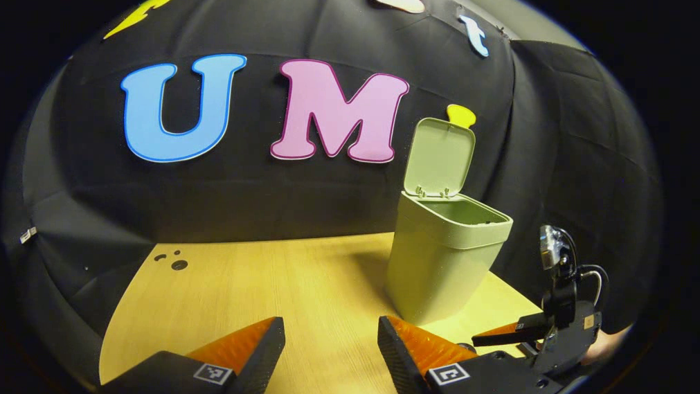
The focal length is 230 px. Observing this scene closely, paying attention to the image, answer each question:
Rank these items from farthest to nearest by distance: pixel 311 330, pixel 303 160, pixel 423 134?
pixel 303 160 > pixel 423 134 > pixel 311 330

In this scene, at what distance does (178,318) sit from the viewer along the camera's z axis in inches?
12.04

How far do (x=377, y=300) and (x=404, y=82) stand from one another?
65.9 centimetres

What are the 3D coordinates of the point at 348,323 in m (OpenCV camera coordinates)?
(0.003, 0.306, 0.406)

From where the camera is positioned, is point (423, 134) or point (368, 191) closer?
point (423, 134)

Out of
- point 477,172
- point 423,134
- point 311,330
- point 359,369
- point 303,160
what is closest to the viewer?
point 359,369

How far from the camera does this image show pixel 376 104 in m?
0.539

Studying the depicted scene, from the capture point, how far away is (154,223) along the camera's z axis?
485 mm

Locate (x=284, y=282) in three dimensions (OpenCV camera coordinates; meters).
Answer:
(-0.166, 0.250, 0.513)

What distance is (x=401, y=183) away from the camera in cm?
69.2

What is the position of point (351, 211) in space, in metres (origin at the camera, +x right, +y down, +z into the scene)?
(0.005, 0.052, 0.704)

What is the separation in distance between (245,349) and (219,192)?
55.3 cm

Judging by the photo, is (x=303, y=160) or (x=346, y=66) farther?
(x=303, y=160)

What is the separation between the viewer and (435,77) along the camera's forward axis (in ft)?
1.819

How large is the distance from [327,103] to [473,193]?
2.285 ft

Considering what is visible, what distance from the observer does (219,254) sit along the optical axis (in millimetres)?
583

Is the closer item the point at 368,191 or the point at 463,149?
the point at 463,149

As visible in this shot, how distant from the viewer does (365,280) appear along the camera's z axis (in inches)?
22.19

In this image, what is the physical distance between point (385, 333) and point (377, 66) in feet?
2.040

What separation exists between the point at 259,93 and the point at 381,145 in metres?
0.351

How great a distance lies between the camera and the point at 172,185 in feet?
1.513

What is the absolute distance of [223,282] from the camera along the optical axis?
1.530 feet

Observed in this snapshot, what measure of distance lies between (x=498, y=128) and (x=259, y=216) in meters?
0.992
